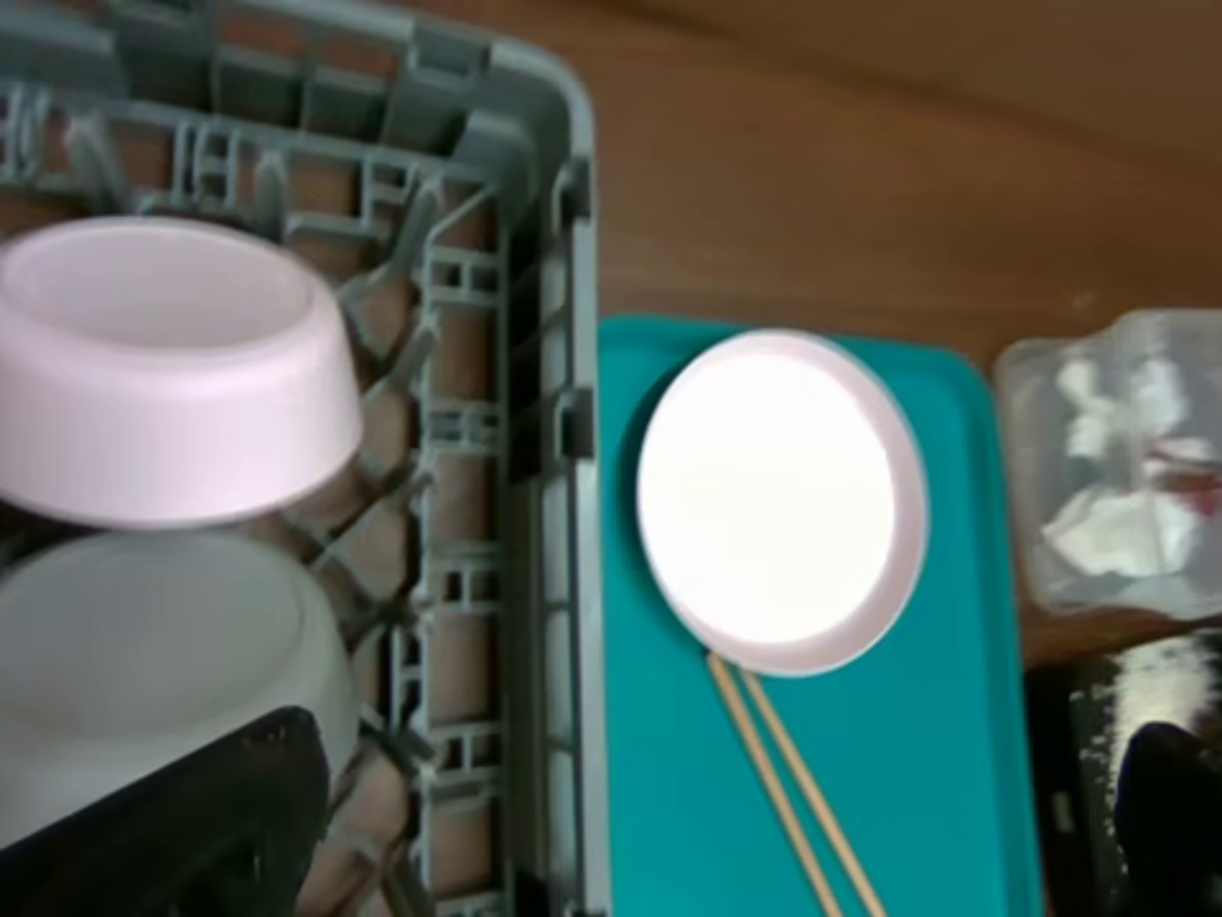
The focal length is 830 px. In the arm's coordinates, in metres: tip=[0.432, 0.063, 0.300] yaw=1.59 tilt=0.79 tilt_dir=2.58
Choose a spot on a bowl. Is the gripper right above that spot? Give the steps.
Bowl: at (154, 403)
Where the gripper would land: (385, 646)
Offset right in the picture ≈ -0.080 m
Offset up in the picture ≈ 0.072 m
Picture right, in the arm's axes = (cos(yaw), sin(yaw)) = (cos(1.59), sin(1.59)) = (-0.019, 1.000)
Picture up, in the arm's axes = (-sin(yaw), cos(yaw)) = (-1.000, -0.019)
Move = offset right × picture right + offset up × picture up = -0.080 × (-0.019, 1.000) + 0.072 × (-1.000, -0.019) = (-0.070, -0.081) m
New position = tip + move = (0.432, 0.063) + (-0.070, -0.081) = (0.362, -0.018) m
Distance to move = √((-0.070)² + (-0.081)²) = 0.107 m
Lined up (within 0.02 m)? 0.107 ≥ 0.02, so no
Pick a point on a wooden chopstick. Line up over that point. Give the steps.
Wooden chopstick: at (714, 661)
Where the gripper would land: (385, 646)
Offset right in the picture ≈ 0.162 m
Offset up in the picture ≈ -0.010 m
Picture right, in the arm's axes = (cos(yaw), sin(yaw)) = (cos(1.59), sin(1.59)) = (-0.019, 1.000)
Picture up, in the arm's axes = (-sin(yaw), cos(yaw)) = (-1.000, -0.019)
Move = offset right × picture right + offset up × picture up = 0.162 × (-0.019, 1.000) + (-0.010) × (-1.000, -0.019) = (0.007, 0.162) m
New position = tip + move = (0.432, 0.063) + (0.007, 0.162) = (0.439, 0.225) m
Distance to move = √(0.007² + 0.162²) = 0.162 m
Already lined up (within 0.02 m)? 0.162 ≥ 0.02, so no
